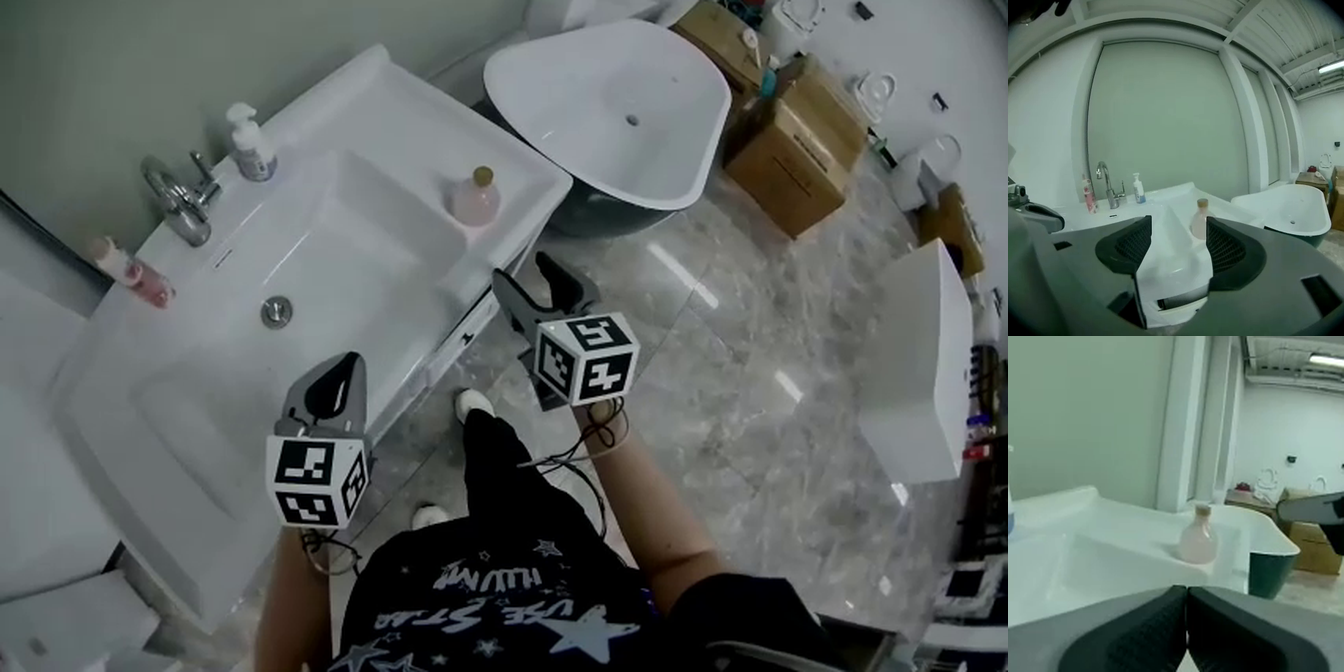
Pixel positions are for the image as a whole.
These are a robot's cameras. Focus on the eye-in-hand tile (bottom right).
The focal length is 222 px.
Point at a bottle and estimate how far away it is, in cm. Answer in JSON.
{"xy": [1198, 535], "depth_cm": 41.7}
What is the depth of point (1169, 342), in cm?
129.8
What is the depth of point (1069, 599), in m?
0.401
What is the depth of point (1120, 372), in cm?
92.2
